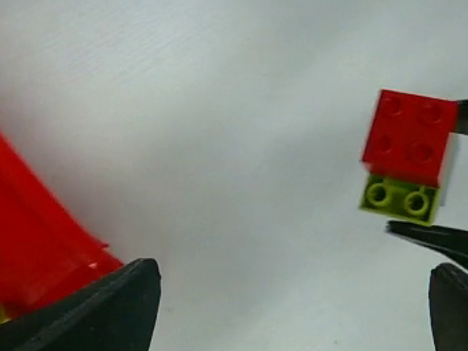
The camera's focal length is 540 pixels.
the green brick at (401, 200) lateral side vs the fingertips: right
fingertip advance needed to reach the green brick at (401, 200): 2.6 inches
